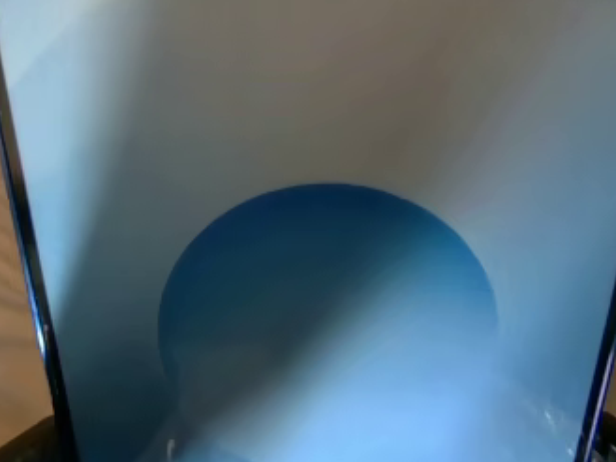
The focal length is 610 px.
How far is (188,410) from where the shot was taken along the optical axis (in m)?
0.082

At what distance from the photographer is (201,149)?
68 mm

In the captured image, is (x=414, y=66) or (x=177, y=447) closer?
(x=414, y=66)

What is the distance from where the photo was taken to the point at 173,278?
74 mm

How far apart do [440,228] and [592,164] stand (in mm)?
18

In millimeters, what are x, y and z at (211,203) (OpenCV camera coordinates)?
(-11, -3, 70)

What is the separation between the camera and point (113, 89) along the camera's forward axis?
0.216ft

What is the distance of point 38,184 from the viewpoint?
0.231 ft

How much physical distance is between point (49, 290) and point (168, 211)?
0.019 metres

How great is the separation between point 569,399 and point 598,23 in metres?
0.048

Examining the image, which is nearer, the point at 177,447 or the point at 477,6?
the point at 477,6

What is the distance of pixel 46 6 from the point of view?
0.206 ft

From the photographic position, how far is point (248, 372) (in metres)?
0.080

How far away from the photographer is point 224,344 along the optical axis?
3.07 inches

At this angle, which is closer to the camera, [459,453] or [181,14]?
[181,14]

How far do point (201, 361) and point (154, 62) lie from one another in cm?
3.8

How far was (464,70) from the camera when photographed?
64mm

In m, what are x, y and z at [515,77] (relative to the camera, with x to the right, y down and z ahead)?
(0.022, -0.016, 0.065)

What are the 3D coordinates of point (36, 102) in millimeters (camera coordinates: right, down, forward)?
(-30, -14, 67)
